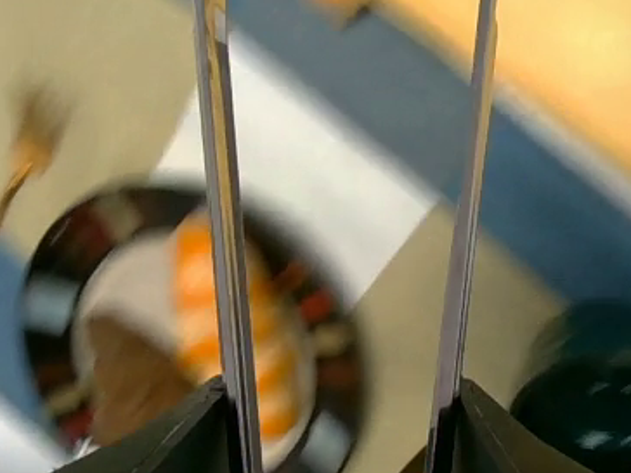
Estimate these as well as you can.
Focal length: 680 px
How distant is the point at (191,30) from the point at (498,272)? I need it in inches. 8.0 inches
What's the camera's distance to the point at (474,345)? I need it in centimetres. 35.3 centimetres
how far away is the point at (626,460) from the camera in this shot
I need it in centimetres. 25.7 centimetres
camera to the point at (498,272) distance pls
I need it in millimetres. 341 millimetres
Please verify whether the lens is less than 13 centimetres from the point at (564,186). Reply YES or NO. NO
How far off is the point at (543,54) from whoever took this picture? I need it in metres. 0.316 metres
